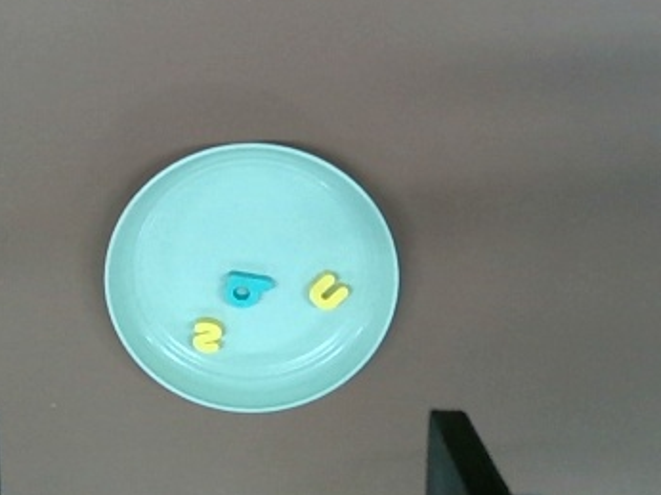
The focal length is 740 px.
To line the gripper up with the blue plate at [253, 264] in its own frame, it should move 4 millimeters right and 55 millimeters down.
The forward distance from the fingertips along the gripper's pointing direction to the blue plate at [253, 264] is 347 millimeters.
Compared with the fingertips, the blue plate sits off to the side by 4 millimeters right.
